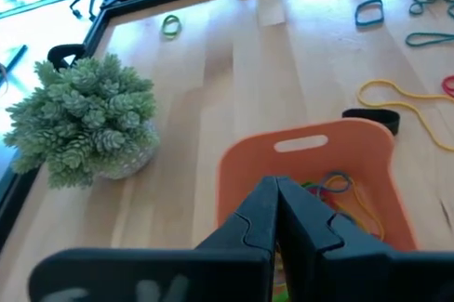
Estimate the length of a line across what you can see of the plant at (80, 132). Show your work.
Real span: about 12.5 cm
Edges: (73, 65), (86, 185)
Apparent span = sqrt((86 - 73)^2 + (185 - 65)^2) = 121 px
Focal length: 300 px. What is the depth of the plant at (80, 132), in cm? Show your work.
Distance from the camera = focal length * real span / apparent span = 300 * 12.5 / 121 = 31.0 cm
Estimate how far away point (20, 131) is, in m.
0.285
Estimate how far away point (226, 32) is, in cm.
53.5
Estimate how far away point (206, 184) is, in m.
0.343
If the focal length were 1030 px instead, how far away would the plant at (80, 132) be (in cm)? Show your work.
Distance from the camera = focal length * real span / apparent span = 1030 * 12.5 / 121 = 106.4 cm
